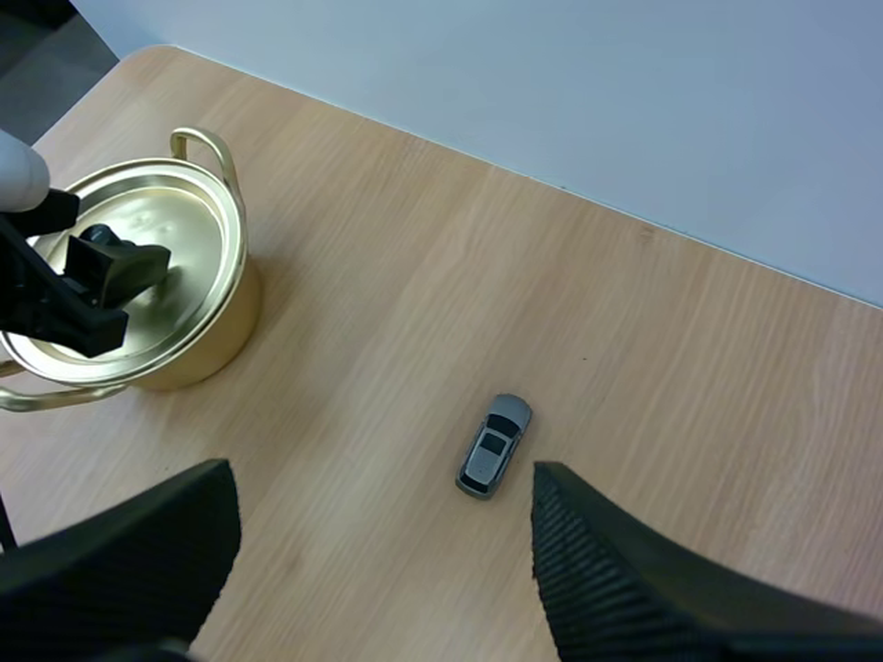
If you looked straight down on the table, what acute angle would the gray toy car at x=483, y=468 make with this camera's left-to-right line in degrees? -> 63
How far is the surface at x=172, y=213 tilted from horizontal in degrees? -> 10
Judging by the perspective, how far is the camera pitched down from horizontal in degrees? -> 64
